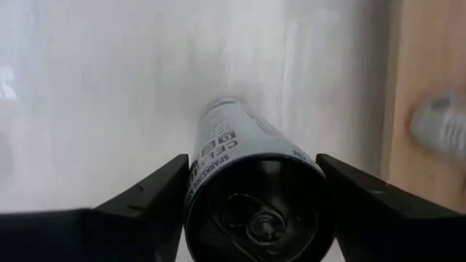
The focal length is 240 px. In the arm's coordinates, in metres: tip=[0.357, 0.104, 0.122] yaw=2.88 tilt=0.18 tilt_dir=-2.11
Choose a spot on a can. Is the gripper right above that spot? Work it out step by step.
Can: pixel (255, 190)
Where the gripper would land: (254, 170)
Offset right in the image ≈ -0.004 m
Offset up in the image ≈ 0.003 m
Image right, in the arm's axes = (cos(yaw), sin(yaw)) = (cos(2.88), sin(2.88)) = (-0.966, 0.259)
Image up, in the arm's axes = (-sin(yaw), cos(yaw)) = (-0.259, -0.966)
Move = offset right × image right + offset up × image up = -0.004 × (-0.966, 0.259) + 0.003 × (-0.259, -0.966) = (0.003, -0.004) m
New position = tip + move = (0.357, 0.104) + (0.003, -0.004) = (0.360, 0.100) m
Distance to move = √(0.003² + (-0.004)²) = 0.005 m
Lined up (within 0.02 m)? 0.005 < 0.02, so yes
